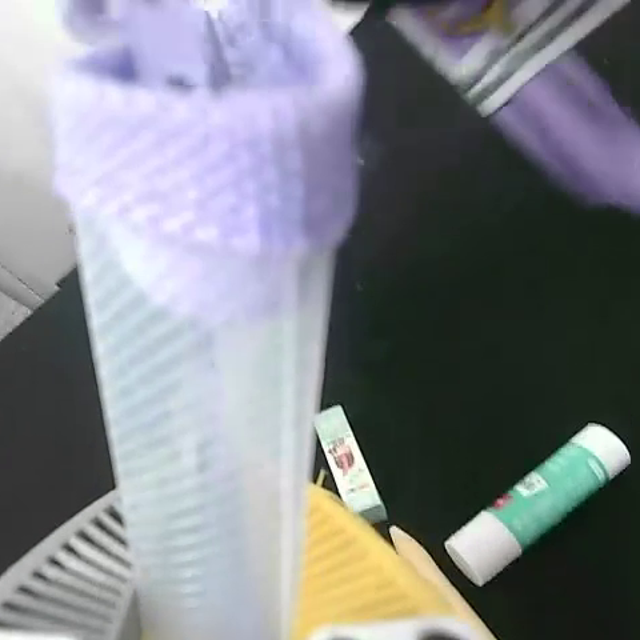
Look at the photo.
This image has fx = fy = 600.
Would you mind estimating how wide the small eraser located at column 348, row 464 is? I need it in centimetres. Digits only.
1.7
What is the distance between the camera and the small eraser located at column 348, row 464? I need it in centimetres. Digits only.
30.0
